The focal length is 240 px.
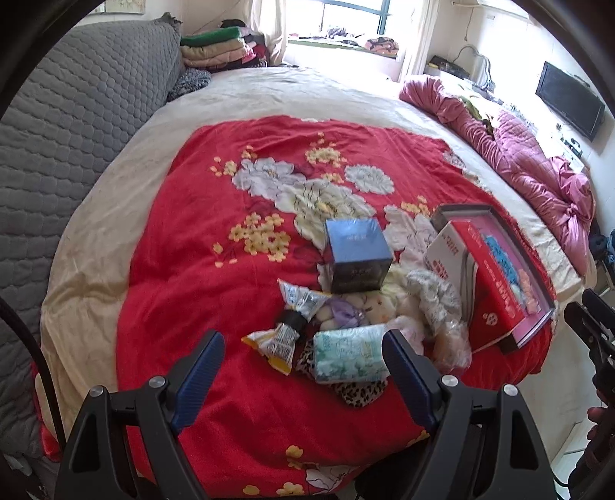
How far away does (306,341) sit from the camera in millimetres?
268

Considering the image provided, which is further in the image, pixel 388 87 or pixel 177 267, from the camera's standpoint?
pixel 388 87

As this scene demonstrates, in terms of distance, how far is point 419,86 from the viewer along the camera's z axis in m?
0.816

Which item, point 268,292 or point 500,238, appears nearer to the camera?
point 268,292

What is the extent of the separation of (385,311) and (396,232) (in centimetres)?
16.6

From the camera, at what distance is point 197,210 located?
14.36 inches

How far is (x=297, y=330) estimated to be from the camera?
0.252 metres

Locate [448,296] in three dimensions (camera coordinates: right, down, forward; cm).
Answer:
(19.3, 3.7, 27.5)

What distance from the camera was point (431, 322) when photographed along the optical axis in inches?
9.44

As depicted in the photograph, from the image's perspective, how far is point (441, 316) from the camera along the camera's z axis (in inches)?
9.60

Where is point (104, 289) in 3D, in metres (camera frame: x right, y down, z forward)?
(-0.315, 0.032, 0.269)

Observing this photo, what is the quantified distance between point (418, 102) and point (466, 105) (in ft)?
0.873

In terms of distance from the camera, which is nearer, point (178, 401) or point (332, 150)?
point (178, 401)

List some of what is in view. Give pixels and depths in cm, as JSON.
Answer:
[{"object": "red floral blanket", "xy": [215, 292], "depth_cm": 28.0}, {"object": "blue box", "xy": [358, 260], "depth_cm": 27.3}, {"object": "snack wrapper", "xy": [279, 342], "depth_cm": 24.0}, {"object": "leopard fabric", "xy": [358, 392], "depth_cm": 22.6}]

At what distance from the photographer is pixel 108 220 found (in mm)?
340

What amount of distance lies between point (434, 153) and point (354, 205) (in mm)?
440

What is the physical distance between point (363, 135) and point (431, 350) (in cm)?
58.4

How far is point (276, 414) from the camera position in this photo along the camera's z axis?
0.210m
